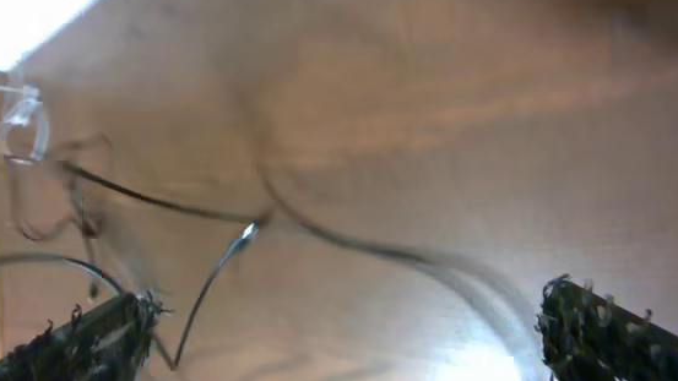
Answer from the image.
- I need to know which of the surface at (439, 205) and the surface at (17, 213) is farther from the camera.
- the surface at (17, 213)
- What distance separates the surface at (516, 226) from the camera?
- 28.0 cm
- From where this photo was taken, how far away is the surface at (603, 170)?
- 25.2 cm
- The surface at (321, 314) is how far from the camera?
- 37.0 cm
- Depth to the surface at (171, 259), please.
- 49.7 cm
- What's the camera depth reading for the surface at (372, 230)?
- 34.2 cm
